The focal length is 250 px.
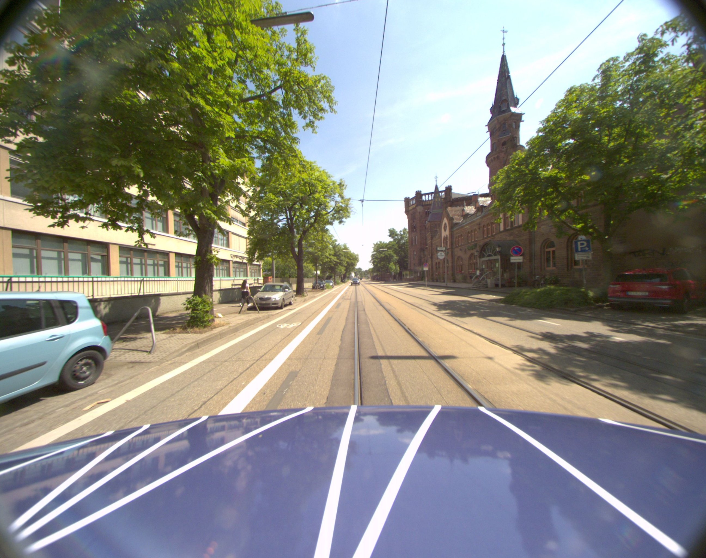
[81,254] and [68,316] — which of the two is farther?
[81,254]

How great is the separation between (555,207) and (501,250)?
30.1 ft

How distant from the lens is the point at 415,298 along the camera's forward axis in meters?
18.4

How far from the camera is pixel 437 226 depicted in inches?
1887

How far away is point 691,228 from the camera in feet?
43.5

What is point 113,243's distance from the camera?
18.4m

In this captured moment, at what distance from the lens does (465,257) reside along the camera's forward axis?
1343 inches

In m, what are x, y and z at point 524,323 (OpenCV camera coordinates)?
(5.82, 1.41, 8.49)

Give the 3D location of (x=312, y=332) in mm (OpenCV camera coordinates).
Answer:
(-1331, 1611, 7879)

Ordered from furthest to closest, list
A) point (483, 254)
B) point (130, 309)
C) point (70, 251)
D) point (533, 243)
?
point (483, 254)
point (533, 243)
point (70, 251)
point (130, 309)

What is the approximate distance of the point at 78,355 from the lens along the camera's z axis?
3821 millimetres

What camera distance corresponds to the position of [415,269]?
63841 millimetres

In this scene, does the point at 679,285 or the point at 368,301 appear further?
the point at 368,301

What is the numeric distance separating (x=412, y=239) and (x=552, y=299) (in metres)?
58.7

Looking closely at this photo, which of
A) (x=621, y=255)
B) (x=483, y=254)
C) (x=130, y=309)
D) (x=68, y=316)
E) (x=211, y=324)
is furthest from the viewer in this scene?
(x=483, y=254)

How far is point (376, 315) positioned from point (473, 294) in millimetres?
12614

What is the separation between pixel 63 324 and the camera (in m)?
3.88

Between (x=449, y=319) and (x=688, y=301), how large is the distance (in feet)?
26.9

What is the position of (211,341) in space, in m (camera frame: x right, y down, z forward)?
(-3.99, 1.66, 6.92)

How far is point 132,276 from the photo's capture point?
65.8ft

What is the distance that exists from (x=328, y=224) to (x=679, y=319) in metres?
21.0

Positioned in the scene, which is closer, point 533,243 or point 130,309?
point 130,309

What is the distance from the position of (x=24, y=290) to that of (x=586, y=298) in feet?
92.8
